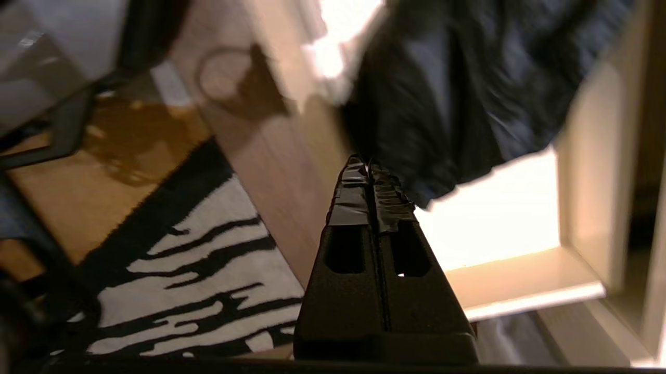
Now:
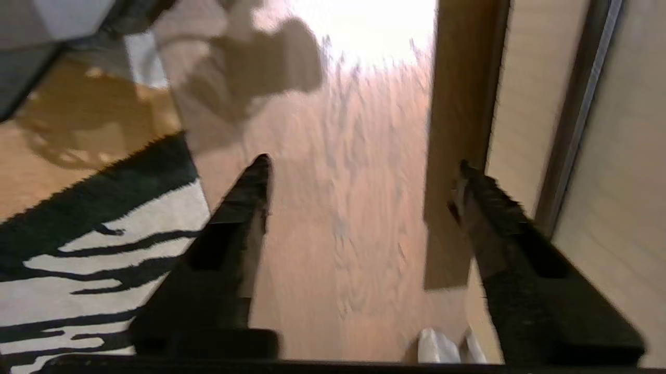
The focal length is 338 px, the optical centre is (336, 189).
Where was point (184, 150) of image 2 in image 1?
[218, 152]
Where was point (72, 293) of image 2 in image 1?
[165, 288]
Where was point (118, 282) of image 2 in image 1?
[196, 274]
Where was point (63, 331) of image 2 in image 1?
[167, 321]
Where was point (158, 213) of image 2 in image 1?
[211, 209]
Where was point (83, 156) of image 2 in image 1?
[145, 174]
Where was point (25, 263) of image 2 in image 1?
[127, 268]
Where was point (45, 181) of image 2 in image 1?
[125, 200]
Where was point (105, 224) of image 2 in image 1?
[174, 227]
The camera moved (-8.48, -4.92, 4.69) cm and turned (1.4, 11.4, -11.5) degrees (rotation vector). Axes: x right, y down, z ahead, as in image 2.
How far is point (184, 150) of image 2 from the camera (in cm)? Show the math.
In image 1: (218, 152)
Lens distortion: small
Corrected for the turn = (218, 152) rotated by (-1.4, -11.4, 11.5) degrees = (147, 125)
Parallax in x = 147 − 184 = -37 px
Pixels from centre = 147 − 336 = -189 px
Depth = (focal length × move right − pixels from centre × move ahead) / parallax = (338 × (-8.48) − (-189) × 4.69) / (-37) = (-2866.24 − (-886.41)) / (-37) = -1979.83 / (-37) = 53.5 cm
